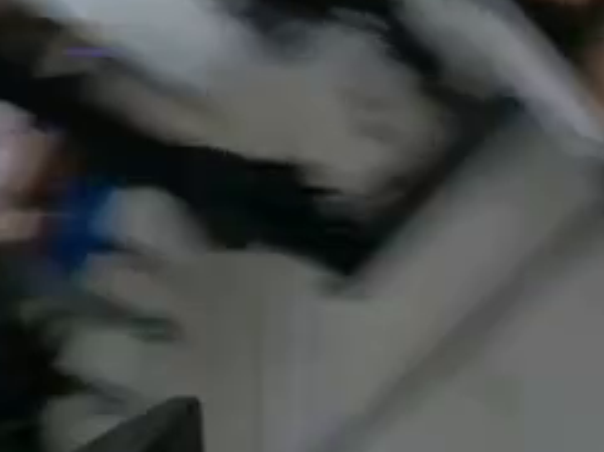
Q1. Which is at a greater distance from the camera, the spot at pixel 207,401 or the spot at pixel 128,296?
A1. spot at pixel 128,296

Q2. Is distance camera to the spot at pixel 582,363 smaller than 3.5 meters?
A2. Yes.

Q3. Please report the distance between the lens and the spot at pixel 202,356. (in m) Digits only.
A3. 3.57

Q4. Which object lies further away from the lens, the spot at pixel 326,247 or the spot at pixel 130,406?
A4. spot at pixel 130,406

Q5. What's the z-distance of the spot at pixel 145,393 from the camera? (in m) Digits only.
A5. 3.90

